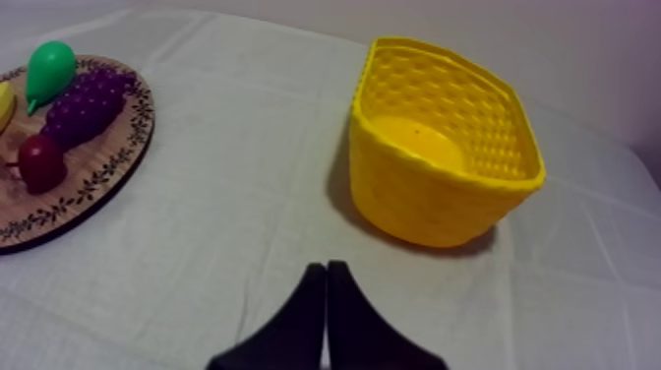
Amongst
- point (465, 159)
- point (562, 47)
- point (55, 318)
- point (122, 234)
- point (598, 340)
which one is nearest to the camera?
point (55, 318)

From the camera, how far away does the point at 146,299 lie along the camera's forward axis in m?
0.24

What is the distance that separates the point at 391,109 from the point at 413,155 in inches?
8.35

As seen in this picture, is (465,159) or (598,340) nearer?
(598,340)

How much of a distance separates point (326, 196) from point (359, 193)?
0.04 meters

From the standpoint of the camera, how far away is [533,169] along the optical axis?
0.31 meters

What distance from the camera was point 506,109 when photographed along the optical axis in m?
0.40

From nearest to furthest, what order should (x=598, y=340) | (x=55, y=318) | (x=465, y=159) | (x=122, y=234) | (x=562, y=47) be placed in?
1. (x=55, y=318)
2. (x=122, y=234)
3. (x=598, y=340)
4. (x=465, y=159)
5. (x=562, y=47)

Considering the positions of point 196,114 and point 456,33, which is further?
point 456,33

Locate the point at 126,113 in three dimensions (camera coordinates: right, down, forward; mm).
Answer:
(-227, -77, 353)

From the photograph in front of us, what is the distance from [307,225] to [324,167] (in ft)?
0.25

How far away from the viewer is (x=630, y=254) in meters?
0.43

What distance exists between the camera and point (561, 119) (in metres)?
0.65

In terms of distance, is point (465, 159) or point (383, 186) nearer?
point (383, 186)

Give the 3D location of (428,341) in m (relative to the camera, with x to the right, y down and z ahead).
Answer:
(0.069, 0.124, 0.282)

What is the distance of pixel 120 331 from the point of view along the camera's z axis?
0.22 meters

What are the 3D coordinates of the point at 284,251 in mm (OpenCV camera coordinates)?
(-46, 53, 307)

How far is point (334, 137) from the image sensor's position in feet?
1.39

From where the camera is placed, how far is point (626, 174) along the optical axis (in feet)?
1.95

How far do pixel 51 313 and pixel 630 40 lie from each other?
917mm

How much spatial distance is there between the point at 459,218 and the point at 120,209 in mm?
285

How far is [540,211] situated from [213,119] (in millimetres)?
404

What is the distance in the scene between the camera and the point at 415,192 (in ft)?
0.93
